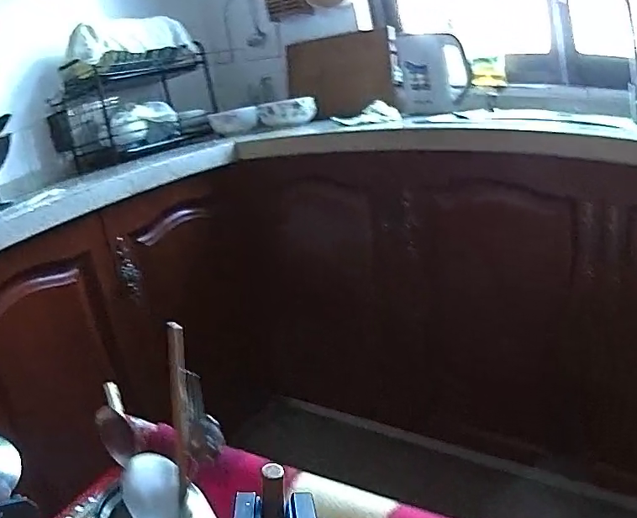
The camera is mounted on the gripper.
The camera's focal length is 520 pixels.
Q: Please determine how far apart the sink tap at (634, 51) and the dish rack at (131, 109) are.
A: 129.5 cm
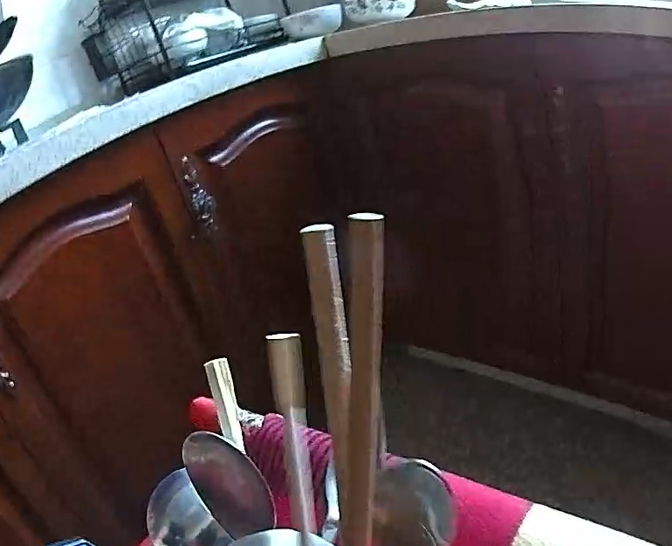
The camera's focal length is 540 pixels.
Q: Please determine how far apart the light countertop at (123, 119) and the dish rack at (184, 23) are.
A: 57.3 cm
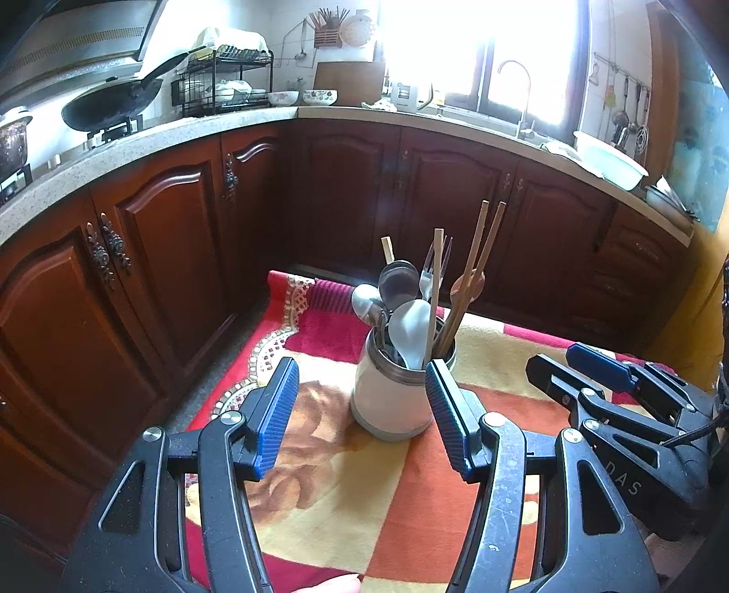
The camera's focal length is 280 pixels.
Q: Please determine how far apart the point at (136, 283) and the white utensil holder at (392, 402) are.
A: 61.4 cm
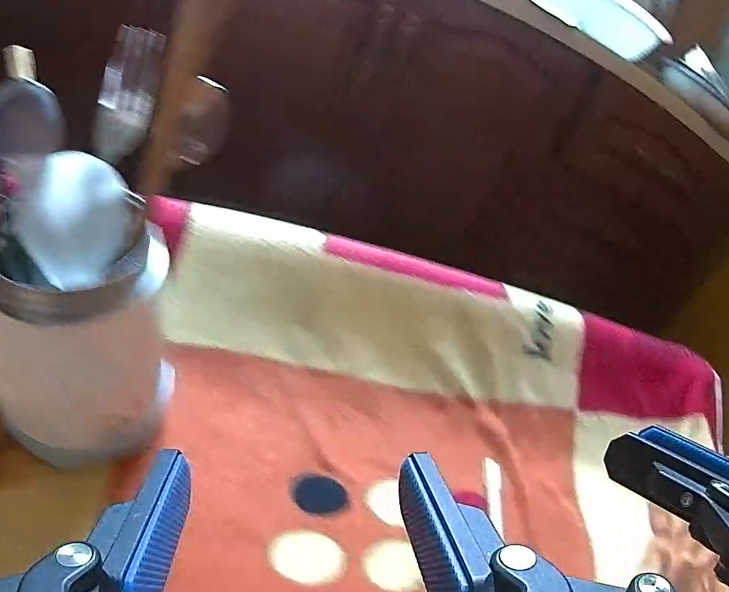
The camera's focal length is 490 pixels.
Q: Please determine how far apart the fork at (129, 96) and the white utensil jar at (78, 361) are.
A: 12.9 cm
